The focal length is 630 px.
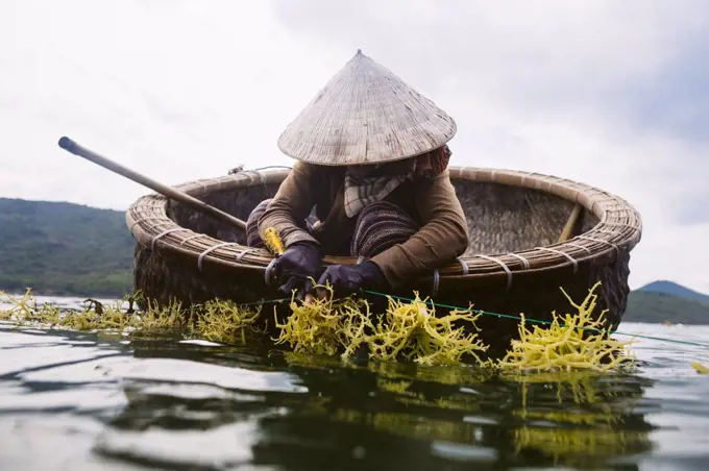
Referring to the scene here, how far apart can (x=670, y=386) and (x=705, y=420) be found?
528 millimetres

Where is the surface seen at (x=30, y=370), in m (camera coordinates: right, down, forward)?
(-0.93, 0.39, 1.82)

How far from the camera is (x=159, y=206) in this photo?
414cm

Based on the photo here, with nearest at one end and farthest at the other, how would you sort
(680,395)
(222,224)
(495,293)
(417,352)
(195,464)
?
(195,464) < (680,395) < (417,352) < (495,293) < (222,224)

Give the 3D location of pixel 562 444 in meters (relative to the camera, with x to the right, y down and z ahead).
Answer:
(0.39, 0.40, 1.20)

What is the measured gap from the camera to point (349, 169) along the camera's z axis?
305 centimetres

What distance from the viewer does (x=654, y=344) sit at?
15.2 ft

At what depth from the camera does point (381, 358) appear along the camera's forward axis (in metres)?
2.30

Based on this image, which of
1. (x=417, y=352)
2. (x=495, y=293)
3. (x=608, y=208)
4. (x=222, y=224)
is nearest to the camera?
(x=417, y=352)

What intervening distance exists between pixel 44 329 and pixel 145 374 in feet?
5.14

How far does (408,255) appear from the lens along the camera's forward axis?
8.57ft

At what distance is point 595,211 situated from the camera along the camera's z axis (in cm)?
433

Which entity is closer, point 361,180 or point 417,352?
point 417,352

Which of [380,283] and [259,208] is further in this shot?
[259,208]

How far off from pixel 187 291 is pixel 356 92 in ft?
4.22

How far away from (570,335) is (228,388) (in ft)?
4.22

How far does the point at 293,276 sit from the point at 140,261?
4.70 ft

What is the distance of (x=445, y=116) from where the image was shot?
10.2 feet

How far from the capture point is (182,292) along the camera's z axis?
3178mm

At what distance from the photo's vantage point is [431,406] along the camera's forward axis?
1476 mm

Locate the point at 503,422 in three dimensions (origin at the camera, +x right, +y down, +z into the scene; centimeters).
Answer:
(32, 40, 136)

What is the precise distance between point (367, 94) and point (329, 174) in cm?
47

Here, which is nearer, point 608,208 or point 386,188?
point 386,188
